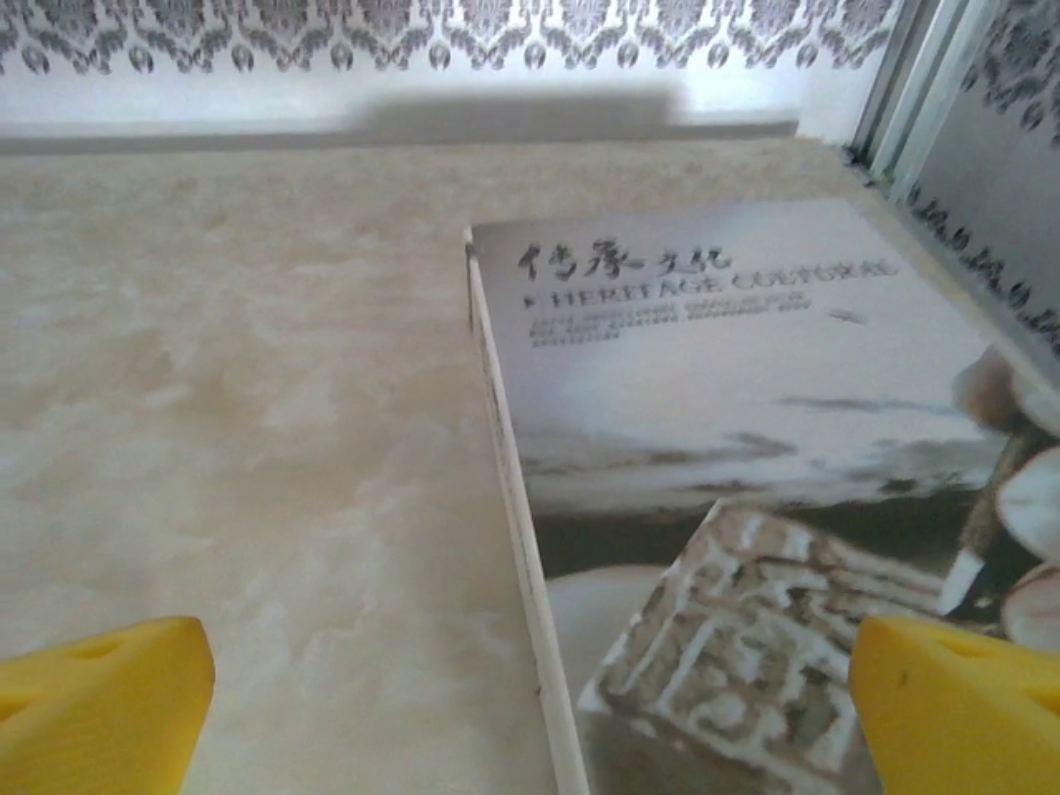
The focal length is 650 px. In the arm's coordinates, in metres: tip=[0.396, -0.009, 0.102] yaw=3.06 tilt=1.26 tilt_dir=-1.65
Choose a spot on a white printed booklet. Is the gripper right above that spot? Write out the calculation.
White printed booklet: pixel (729, 431)
Where the gripper would land: below the image
Offset right in the image ≈ 0.060 m
Offset up in the image ≈ 0.092 m
Image right, in the arm's axes = (cos(yaw), sin(yaw)) = (cos(3.06), sin(3.06)) = (-0.997, 0.082)
Image up, in the arm's axes = (-sin(yaw), cos(yaw)) = (-0.082, -0.997)
Move = offset right × image right + offset up × image up = 0.060 × (-0.997, 0.082) + 0.092 × (-0.082, -0.997) = (-0.067, -0.087) m
Target = tip + move = (0.396, -0.009) + (-0.067, -0.087) = (0.329, -0.096) m
Distance to move = √((-0.067)² + (-0.087)²) = 0.110 m
Lined up (within 0.02 m)? 0.110 ≥ 0.02, so no
